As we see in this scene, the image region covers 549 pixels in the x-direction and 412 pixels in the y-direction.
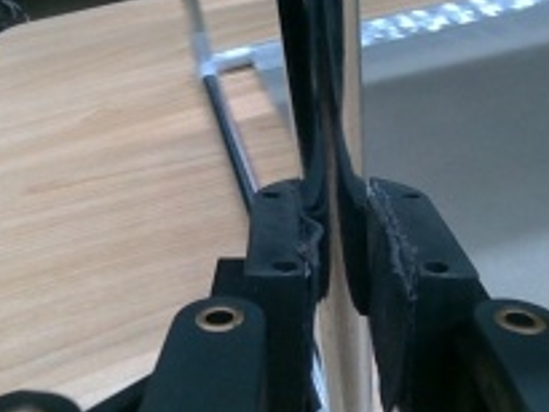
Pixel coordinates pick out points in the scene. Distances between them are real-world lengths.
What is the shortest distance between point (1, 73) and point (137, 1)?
135 millimetres

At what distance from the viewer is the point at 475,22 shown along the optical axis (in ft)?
1.199

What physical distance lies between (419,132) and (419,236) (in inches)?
8.04

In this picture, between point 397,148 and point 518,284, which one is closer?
point 518,284

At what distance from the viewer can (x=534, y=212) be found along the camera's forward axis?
0.749ft

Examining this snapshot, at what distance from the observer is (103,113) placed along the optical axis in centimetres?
33.3

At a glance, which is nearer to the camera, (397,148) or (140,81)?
(397,148)

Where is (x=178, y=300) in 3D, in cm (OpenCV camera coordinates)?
(-3.6, 3.5, 21.6)

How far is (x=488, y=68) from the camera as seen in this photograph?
0.320 m

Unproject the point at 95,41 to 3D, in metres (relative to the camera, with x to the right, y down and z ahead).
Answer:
(-0.130, -0.119, 0.419)

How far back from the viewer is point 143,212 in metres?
0.260

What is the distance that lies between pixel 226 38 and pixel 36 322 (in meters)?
0.243

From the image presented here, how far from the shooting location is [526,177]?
0.803ft

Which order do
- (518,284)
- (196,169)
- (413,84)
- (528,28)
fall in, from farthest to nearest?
1. (528,28)
2. (413,84)
3. (196,169)
4. (518,284)

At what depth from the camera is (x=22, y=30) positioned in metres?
0.454

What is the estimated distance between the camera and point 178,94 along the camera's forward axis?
33.9cm
